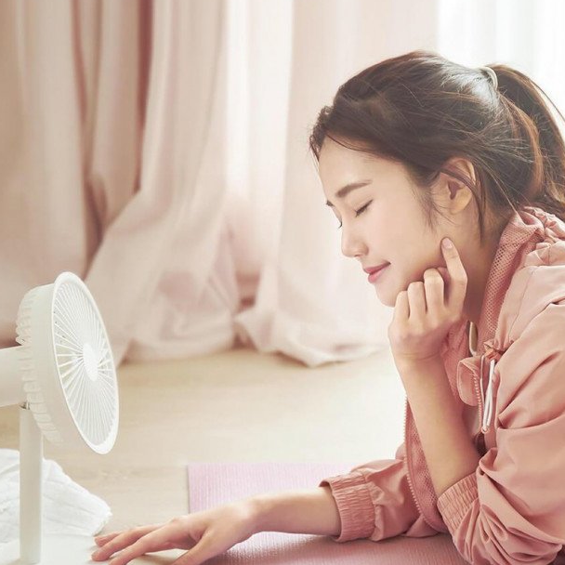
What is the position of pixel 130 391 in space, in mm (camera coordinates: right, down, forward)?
(-346, 249, 2525)

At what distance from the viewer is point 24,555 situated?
1.55 metres

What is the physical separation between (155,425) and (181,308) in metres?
0.67

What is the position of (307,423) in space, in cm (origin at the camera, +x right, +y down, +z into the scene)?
(5, 29, 231)

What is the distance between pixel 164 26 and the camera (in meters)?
2.80

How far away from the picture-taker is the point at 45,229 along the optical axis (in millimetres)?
2814

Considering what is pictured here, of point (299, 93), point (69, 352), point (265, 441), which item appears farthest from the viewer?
point (299, 93)

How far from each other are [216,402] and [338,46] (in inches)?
37.8

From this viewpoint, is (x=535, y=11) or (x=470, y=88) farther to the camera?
(x=535, y=11)

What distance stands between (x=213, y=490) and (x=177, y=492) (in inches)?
2.5

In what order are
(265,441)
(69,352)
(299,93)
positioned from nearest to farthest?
(69,352)
(265,441)
(299,93)

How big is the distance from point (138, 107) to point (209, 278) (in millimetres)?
494

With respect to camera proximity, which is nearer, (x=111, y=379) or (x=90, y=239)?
(x=111, y=379)

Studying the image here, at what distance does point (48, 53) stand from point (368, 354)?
110 cm

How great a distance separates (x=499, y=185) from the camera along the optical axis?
156cm

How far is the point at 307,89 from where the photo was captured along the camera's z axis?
9.11ft

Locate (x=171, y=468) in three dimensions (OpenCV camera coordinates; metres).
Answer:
(-0.20, 0.34, 2.03)

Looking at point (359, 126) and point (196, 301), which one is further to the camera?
point (196, 301)

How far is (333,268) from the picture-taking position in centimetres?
285

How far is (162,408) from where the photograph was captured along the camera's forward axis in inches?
94.5

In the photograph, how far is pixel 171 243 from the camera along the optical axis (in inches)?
113

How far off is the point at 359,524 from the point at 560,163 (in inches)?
24.6

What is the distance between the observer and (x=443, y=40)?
9.52 ft
